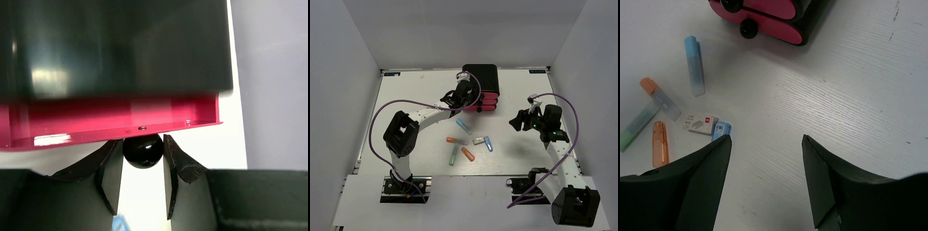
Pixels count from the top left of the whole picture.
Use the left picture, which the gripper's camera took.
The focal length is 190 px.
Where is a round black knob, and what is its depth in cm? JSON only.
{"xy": [143, 151], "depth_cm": 13.3}
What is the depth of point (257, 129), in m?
0.573
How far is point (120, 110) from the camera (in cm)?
15.0
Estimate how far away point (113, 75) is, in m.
0.092
